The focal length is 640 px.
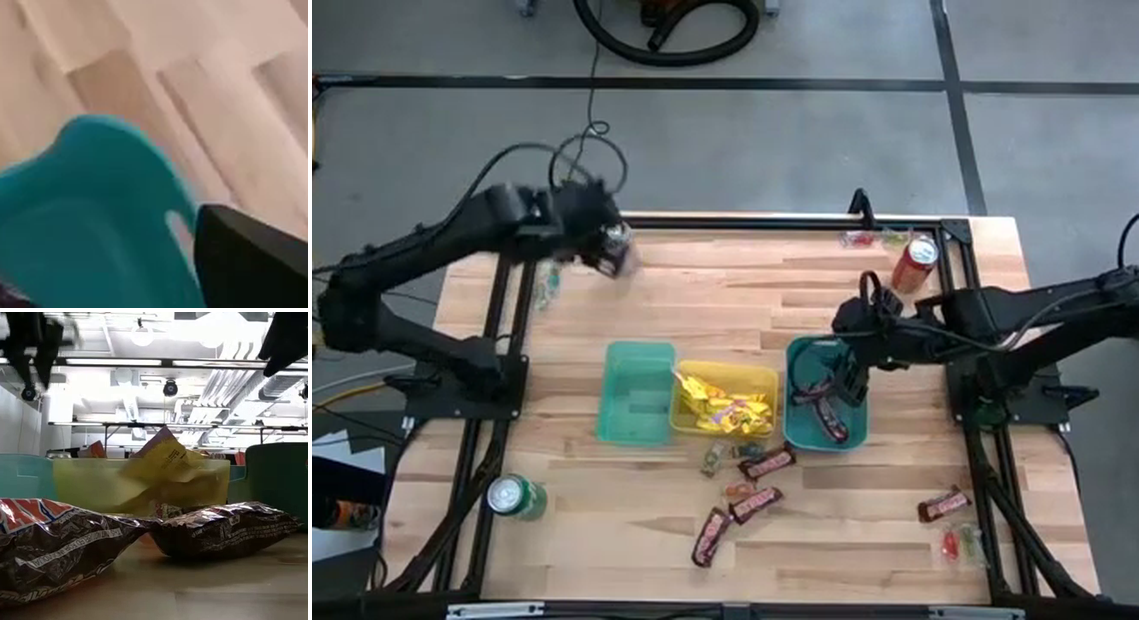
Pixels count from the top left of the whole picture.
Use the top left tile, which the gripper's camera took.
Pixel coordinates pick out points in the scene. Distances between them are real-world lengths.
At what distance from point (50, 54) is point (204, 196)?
0.11m

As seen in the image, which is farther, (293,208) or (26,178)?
(293,208)

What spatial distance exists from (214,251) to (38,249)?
0.22 metres

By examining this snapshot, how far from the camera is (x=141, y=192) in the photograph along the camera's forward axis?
28.4cm

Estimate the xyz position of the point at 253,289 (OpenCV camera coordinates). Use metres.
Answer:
(0.013, 0.018, 0.093)

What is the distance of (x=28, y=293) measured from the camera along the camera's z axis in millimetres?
306

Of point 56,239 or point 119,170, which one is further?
point 56,239

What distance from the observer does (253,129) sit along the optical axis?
1.180ft

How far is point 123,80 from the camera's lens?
1.156 feet

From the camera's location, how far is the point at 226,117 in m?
0.36

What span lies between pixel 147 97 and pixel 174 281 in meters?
0.10

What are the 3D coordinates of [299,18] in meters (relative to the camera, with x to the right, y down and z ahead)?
(0.077, -0.076, 0.384)

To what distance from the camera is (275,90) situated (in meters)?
0.37

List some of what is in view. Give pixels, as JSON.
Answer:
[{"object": "dark teal bin", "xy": [180, 241]}]

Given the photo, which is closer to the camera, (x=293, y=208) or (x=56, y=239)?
(x=56, y=239)

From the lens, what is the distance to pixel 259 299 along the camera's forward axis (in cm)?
9.2

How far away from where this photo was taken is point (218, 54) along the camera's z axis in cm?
36.8

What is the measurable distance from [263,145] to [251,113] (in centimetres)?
1.8
